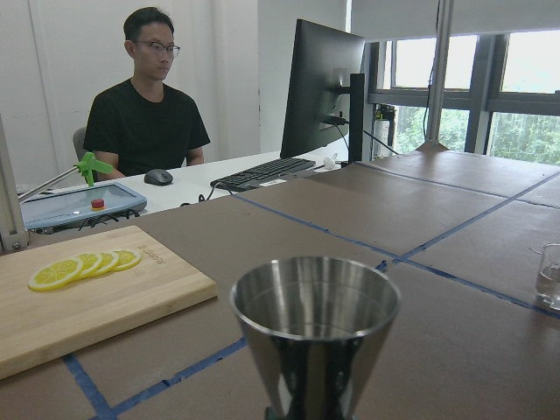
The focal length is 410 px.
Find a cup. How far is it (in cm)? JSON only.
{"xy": [547, 286], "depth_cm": 44.3}
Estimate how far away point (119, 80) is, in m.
2.474
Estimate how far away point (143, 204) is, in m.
1.039
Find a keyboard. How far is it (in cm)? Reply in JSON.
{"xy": [243, 178], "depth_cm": 128.2}
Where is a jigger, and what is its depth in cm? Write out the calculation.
Location: (329, 350)
Edge pixels: (246, 338), (384, 338)
Apparent span = 384 - 246 = 138 px
True span ~ 6.4 cm
Depth = focal length * true span / apparent span = 410 * 6.4 / 138 = 19.0 cm
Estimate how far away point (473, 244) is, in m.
0.599
